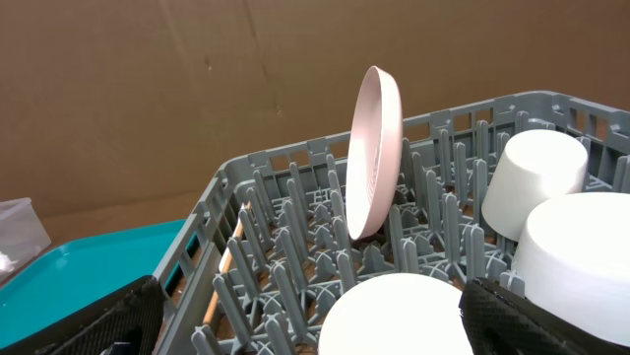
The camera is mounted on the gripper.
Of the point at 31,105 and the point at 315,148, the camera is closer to the point at 315,148.
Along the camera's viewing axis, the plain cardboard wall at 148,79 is 59cm out.
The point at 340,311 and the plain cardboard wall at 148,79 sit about 58cm from each other.
